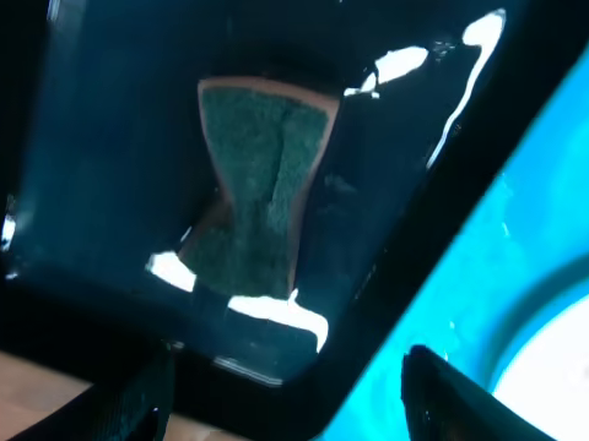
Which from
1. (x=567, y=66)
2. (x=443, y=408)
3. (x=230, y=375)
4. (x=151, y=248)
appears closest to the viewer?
(x=443, y=408)

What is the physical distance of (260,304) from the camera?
0.671ft

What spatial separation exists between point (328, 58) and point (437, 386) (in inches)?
5.09

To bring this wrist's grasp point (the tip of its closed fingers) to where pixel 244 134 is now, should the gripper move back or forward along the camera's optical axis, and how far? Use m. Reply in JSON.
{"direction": "forward", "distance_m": 0.056}

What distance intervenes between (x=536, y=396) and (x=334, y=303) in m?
0.129

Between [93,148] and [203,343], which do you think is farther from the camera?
[203,343]

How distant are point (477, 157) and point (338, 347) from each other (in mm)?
114

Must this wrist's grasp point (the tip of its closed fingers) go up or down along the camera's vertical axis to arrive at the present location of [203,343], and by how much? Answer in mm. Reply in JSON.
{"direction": "down", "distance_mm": 33}

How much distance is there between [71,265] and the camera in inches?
7.86

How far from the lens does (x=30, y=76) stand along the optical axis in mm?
163

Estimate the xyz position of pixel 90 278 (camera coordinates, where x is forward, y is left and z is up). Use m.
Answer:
(0.202, 0.105, -0.030)

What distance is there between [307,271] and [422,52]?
0.356ft

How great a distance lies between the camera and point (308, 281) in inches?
7.77

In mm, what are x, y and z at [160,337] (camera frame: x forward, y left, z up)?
(214, 73, -63)

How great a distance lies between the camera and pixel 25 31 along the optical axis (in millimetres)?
152

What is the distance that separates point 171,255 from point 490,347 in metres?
0.174

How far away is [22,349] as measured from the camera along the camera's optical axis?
181 mm

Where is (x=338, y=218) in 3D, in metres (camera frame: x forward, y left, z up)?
(0.185, -0.020, 0.001)

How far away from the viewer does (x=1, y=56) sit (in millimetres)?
148

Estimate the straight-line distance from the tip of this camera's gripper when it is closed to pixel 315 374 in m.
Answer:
0.130

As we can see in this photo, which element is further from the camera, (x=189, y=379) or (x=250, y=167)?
(x=189, y=379)

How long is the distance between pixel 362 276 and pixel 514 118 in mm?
95

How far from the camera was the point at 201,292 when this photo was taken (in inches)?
7.98

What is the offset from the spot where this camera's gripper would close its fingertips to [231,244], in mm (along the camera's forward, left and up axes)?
(77, 25, 24)

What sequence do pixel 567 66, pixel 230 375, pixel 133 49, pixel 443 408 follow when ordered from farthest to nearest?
pixel 230 375 → pixel 133 49 → pixel 567 66 → pixel 443 408

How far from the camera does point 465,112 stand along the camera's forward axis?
0.165 metres

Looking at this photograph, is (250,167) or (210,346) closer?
(250,167)
